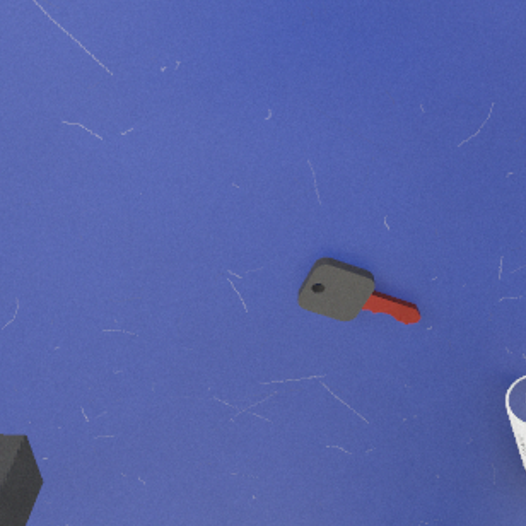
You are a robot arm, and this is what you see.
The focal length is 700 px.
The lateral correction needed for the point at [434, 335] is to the right.
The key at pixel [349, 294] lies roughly 0.10 metres from the fingertips.
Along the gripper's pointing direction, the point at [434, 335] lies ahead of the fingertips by 0.09 metres.
